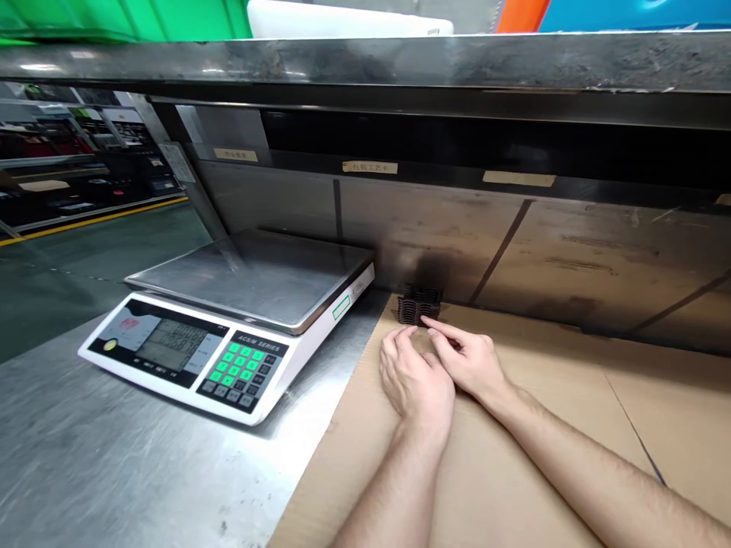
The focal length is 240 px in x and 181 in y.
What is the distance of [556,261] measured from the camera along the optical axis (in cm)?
32.7

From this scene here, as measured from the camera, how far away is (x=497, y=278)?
0.389m

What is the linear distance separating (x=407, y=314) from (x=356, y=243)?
0.609ft

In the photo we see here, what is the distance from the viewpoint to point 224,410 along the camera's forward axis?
0.261m

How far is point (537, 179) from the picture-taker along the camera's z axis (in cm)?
26.2

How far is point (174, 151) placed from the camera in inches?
16.39

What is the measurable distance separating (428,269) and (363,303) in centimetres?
14.7

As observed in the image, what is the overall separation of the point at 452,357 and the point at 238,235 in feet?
1.624

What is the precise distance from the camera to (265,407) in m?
0.256

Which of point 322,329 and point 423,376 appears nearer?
point 423,376

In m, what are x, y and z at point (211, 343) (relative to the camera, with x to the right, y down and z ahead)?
(-0.175, 0.107, 0.298)

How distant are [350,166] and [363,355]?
1.144 feet

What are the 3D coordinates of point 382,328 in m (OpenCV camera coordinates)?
(0.030, 0.121, 0.399)

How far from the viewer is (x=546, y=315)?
40.4cm

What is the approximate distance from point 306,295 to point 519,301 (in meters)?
0.359

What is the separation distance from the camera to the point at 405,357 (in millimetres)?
290

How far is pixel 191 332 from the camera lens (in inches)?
12.29

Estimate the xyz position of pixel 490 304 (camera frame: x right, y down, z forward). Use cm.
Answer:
(23.6, 7.8, 43.5)

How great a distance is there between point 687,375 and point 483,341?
0.344 m

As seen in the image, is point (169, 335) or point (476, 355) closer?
point (476, 355)
